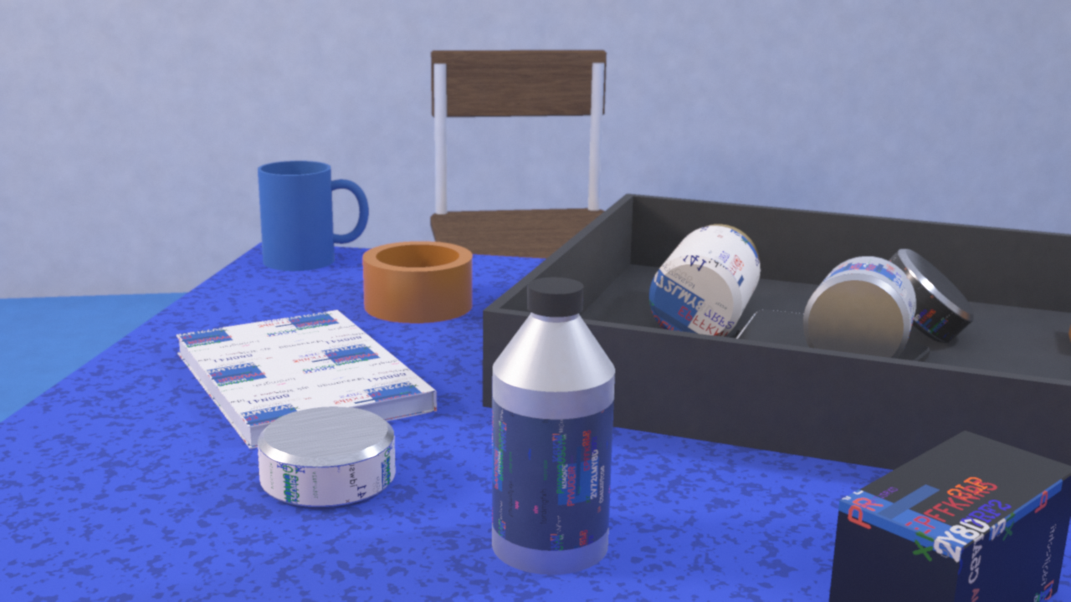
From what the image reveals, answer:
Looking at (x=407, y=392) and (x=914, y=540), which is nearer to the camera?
(x=914, y=540)

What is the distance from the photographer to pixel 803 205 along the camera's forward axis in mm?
4002

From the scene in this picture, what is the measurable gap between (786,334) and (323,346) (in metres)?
0.372

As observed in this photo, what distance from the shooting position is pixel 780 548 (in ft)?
2.262

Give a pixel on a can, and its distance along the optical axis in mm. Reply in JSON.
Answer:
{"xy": [326, 457], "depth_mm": 714}

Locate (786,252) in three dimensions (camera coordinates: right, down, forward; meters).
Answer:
(0.246, -0.048, 1.168)

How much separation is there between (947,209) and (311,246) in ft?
10.966

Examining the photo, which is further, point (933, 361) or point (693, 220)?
point (693, 220)

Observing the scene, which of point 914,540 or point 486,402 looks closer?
point 914,540

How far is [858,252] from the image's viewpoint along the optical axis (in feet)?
3.754

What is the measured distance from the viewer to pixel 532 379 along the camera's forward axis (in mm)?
627

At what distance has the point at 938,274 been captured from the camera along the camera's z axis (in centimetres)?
102.9

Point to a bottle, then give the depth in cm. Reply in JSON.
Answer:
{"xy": [552, 437], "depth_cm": 63.2}

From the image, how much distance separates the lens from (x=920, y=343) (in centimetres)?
101.3

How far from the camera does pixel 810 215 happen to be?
114.9cm

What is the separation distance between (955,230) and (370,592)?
70.8cm

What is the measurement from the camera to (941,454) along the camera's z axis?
638 mm

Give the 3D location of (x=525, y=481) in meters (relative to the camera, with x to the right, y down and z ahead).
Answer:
(-0.006, 0.098, 0.644)

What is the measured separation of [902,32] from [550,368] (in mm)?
3568
